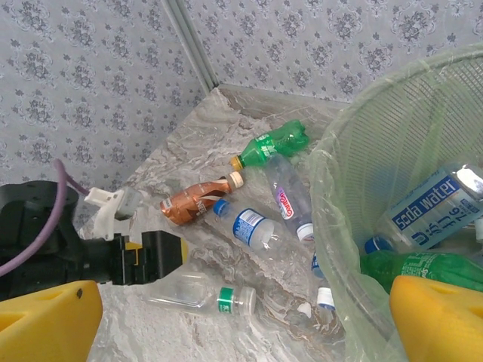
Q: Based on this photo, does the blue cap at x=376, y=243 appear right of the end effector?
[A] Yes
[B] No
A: A
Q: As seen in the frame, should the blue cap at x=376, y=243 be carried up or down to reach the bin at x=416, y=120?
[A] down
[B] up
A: B
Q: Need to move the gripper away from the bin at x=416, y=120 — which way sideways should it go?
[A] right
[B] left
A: B
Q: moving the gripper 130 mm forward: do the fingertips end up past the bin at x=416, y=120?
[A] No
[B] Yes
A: A
